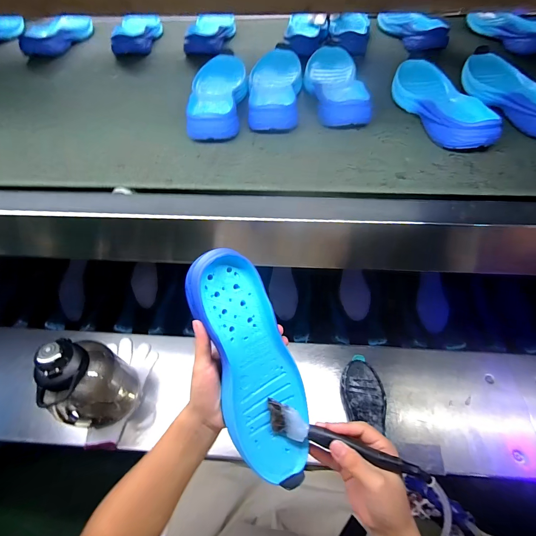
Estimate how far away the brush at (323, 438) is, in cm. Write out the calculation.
Opposite edges: (268, 407), (431, 483)
True size across the view ≈ 19.5 cm
Size in the image = √((431 − 268)² + (483 − 407)²) = 180 px
Focal length ≈ 300 px
Depth = focal length × true size ÷ size in the image = 300 × 19.5 ÷ 180 = 32.5 cm
